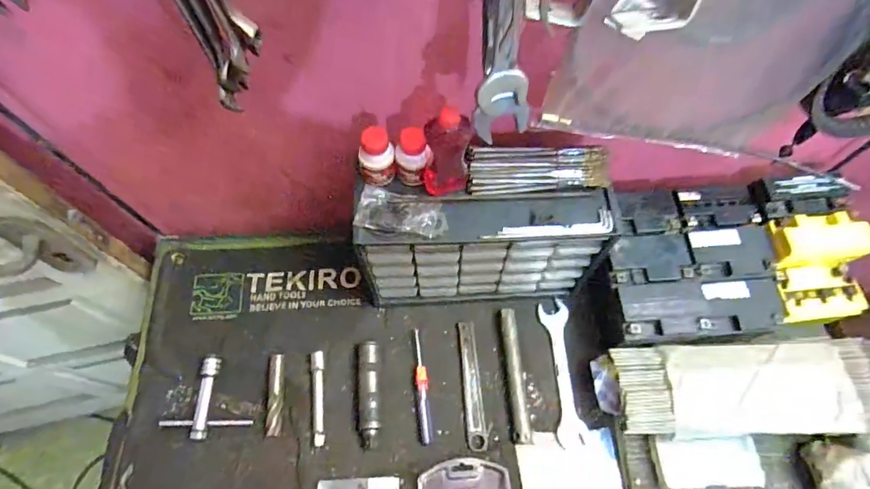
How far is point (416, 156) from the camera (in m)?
0.510
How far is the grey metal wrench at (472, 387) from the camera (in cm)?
66.1
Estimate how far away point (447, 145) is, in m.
0.475
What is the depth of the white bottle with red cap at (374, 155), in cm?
52.0
